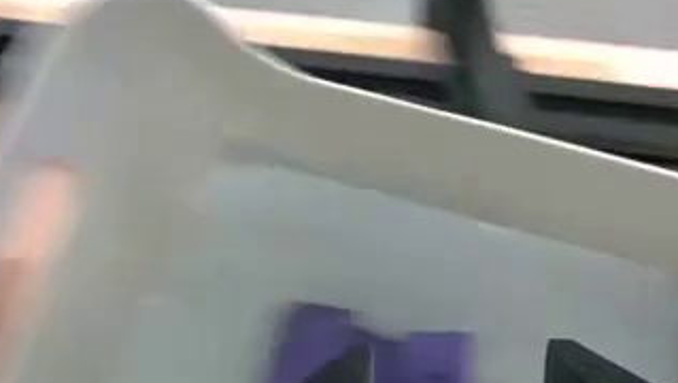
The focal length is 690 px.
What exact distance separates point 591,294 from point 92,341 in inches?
5.56

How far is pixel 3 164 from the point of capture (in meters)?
0.14

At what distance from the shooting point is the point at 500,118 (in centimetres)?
19.5

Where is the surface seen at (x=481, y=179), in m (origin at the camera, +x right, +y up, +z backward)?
(0.038, 0.003, -0.184)

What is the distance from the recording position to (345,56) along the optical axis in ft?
0.72

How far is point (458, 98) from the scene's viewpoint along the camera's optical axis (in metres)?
0.20

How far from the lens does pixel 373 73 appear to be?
21.7cm

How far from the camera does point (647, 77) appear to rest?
0.21 meters

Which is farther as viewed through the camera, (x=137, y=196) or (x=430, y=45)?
(x=430, y=45)

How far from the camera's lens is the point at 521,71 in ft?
0.68

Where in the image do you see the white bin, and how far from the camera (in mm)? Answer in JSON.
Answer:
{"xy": [583, 160], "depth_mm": 160}

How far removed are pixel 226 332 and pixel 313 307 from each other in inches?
1.06

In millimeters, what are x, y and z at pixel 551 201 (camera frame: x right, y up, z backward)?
(57, -3, -183)

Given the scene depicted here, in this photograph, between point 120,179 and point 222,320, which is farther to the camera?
point 222,320

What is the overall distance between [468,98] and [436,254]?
46 millimetres

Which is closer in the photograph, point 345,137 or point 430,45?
point 345,137

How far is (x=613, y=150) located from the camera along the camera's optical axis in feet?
0.67
